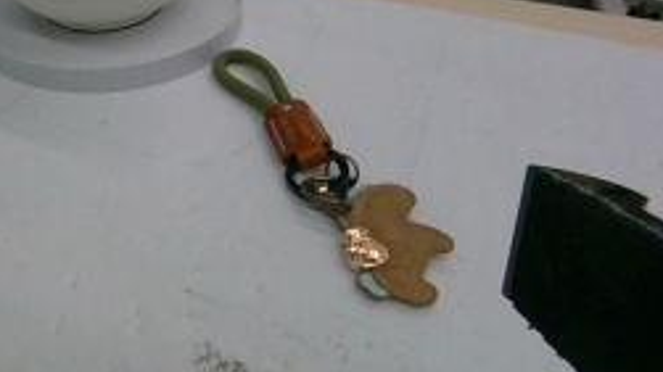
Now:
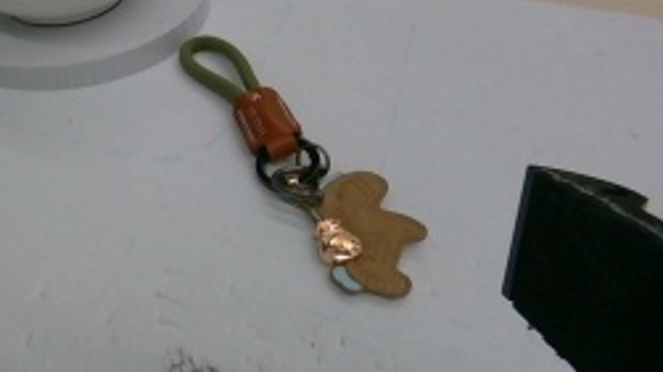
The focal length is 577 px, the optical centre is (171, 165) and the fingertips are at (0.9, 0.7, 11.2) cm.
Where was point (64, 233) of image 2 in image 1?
[96, 227]
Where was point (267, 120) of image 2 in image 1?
[298, 131]
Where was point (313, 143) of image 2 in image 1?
[342, 154]
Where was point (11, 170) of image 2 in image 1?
[46, 165]
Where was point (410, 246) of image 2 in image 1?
[437, 257]
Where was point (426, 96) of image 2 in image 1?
[455, 116]
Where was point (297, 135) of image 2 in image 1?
[327, 146]
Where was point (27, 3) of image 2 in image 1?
[69, 8]
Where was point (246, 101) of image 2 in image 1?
[278, 112]
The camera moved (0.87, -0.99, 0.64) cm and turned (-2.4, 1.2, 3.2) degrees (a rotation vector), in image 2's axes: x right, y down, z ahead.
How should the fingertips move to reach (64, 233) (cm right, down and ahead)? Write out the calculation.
Same point in image 1: (96, 227)
Lens distortion: small
Without the rotation = (96, 227) rotated by (2.4, -1.2, -3.2) degrees = (87, 207)
Shift in y = 207 − 233 = -26 px
Pixels from centre = 207 − 165 = 42 px
Depth = (focal length × move down − pixels from centre × move ahead) ÷ shift = (577 × (-0.99) − 42 × 0.64) ÷ (-26) = (-571.23 − 26.88) ÷ (-26) = -598.11 ÷ (-26) = 23.0 cm
Right of the camera = (x − centre x) × depth ÷ focal length = (64 − 171) × 23.0 ÷ 577 = -4.3 cm
Down from the camera = (y − centre y) × depth ÷ focal length = (233 − 165) × 23.0 ÷ 577 = 2.7 cm
From the fingertips = (right, down, depth) − fingertips = (-4.3, 2.7, 23.0) − (0.9, 0.7, 11.2) = (-5.2, 2.0, 11.8) cm
Between the fingers? no
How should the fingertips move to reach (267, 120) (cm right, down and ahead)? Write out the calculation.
Same point in image 1: (298, 131)
Lens distortion: small
Without the rotation = (298, 131) rotated by (2.4, -1.2, -3.2) degrees = (283, 100)
Shift in y = 100 − 120 = -20 px
Pixels from centre = 100 − 165 = -65 px
Depth = (focal length × move down − pixels from centre × move ahead) ÷ shift = (577 × (-0.99) − (-65) × 0.64) ÷ (-20) = (-571.23 − (-41.6)) ÷ (-20) = -529.63 ÷ (-20) = 26.5 cm
Right of the camera = (x − centre x) × depth ÷ focal length = (267 − 171) × 26.5 ÷ 577 = 4.4 cm
Down from the camera = (y − centre y) × depth ÷ focal length = (120 − 165) × 26.5 ÷ 577 = -2.1 cm
From the fingertips = (right, down, depth) − fingertips = (4.4, -2.1, 26.5) − (0.9, 0.7, 11.2) = (3.5, -2.8, 15.3) cm
Between the fingers? no
